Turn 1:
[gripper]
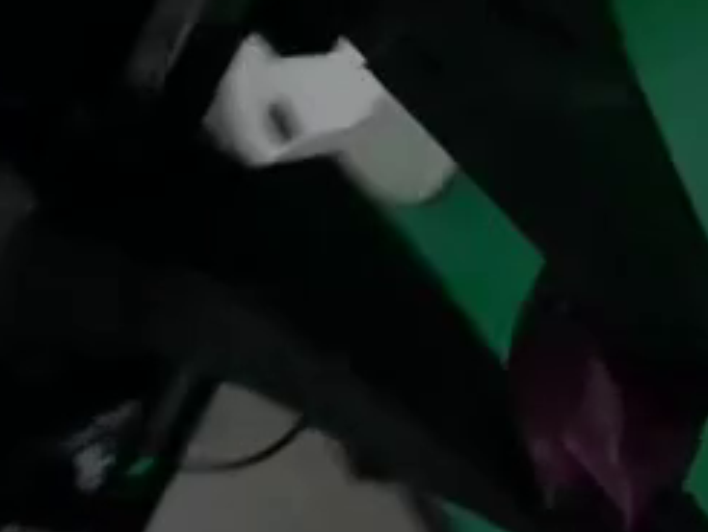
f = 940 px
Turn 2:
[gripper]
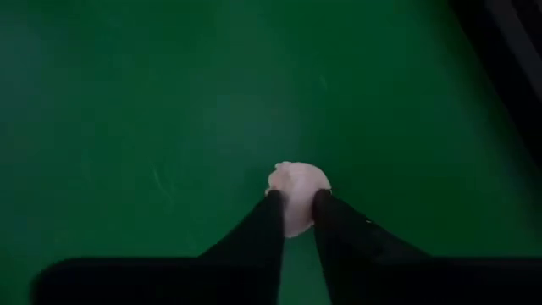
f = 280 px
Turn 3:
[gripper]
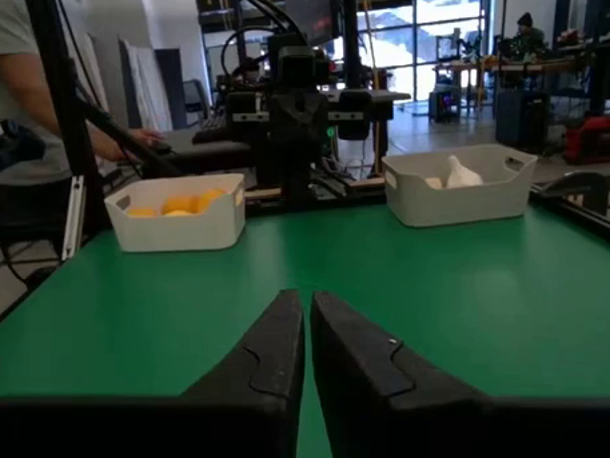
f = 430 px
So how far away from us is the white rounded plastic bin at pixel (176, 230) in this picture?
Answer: 0.612 meters
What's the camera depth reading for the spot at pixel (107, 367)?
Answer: 0.384 meters
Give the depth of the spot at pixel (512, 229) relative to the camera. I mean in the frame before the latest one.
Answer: 0.108 meters
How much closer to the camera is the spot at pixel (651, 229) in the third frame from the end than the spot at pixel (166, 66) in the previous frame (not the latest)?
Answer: 0.040 meters
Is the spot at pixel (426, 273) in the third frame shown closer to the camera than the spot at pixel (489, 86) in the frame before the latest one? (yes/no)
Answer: no
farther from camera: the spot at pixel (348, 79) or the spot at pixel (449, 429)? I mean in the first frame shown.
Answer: the spot at pixel (348, 79)
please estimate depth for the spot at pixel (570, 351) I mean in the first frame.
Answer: 0.114 meters
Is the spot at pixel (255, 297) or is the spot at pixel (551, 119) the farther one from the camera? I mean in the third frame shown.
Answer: the spot at pixel (551, 119)
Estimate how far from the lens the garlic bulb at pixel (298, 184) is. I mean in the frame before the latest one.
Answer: 0.111 meters
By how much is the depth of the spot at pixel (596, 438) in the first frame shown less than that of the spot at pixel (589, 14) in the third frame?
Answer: 3.928 meters
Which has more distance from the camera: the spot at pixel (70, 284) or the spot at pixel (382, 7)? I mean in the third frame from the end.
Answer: the spot at pixel (70, 284)
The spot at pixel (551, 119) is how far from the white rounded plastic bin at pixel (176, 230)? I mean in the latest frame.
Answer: 4.741 meters
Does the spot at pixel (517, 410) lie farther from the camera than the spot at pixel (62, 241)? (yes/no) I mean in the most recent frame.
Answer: no
